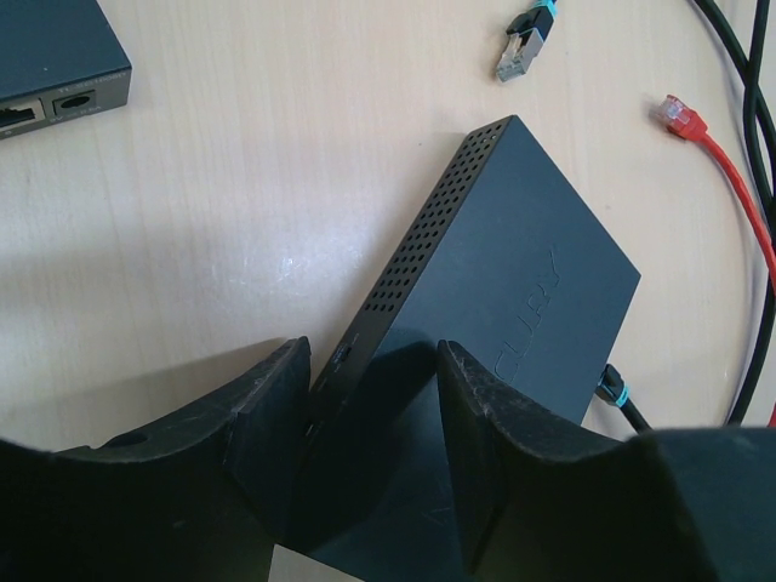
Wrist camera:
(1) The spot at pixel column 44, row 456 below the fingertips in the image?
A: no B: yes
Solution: B: yes
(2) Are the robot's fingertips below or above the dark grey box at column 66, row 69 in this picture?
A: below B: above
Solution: A: below
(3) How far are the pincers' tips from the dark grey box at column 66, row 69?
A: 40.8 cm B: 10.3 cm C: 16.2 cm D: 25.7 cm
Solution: B: 10.3 cm
